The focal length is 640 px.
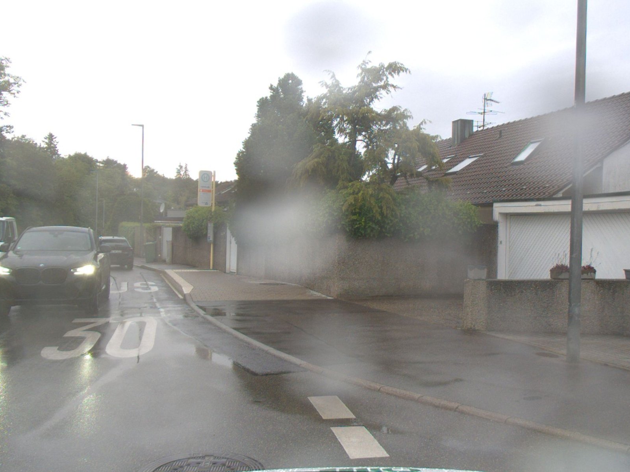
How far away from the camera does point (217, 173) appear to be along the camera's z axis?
24928mm

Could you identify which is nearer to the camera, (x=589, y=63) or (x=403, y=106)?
(x=589, y=63)

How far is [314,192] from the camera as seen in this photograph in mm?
16263

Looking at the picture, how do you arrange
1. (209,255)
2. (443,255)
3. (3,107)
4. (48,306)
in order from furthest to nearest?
(3,107) > (209,255) > (443,255) > (48,306)

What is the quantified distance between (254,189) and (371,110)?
4.51 m

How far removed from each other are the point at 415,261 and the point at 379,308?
289 cm

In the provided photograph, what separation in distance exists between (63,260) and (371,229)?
22.0 feet

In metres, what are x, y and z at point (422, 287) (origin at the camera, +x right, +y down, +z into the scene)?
(2.68, 1.23, 15.81)

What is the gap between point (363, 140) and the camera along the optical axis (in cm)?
1712

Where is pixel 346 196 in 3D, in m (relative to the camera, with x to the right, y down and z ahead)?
(0.76, -0.90, 15.18)

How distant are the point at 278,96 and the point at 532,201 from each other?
827 cm

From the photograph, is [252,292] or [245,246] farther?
[245,246]

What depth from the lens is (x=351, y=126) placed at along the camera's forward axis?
53.3 feet

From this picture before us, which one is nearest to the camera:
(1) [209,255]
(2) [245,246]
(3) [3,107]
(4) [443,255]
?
(4) [443,255]

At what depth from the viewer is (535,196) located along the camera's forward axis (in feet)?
55.9

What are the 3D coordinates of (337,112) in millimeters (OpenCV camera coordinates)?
(537, -2791, 15021)

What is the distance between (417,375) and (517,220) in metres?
4.59

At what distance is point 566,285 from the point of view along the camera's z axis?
1078 cm

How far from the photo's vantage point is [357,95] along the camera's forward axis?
1585 centimetres

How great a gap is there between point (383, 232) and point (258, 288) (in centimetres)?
349

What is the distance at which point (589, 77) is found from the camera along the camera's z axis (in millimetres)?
7611

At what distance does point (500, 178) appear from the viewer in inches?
818

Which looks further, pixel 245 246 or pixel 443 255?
pixel 245 246
